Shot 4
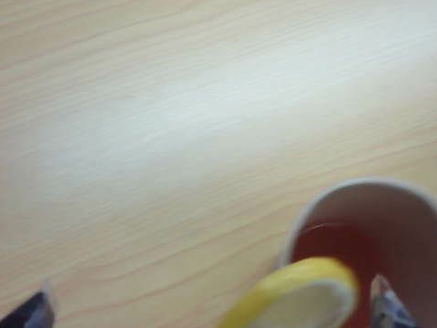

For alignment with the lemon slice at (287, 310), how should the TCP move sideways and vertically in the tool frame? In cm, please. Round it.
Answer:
Roughly 2 cm right and 3 cm down.
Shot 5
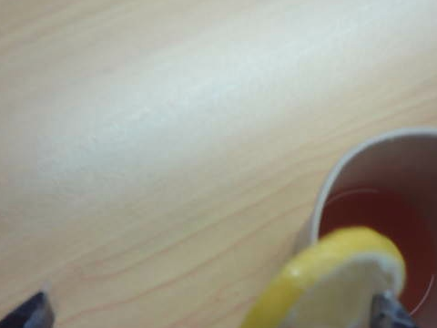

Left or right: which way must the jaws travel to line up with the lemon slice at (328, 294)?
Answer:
Right!
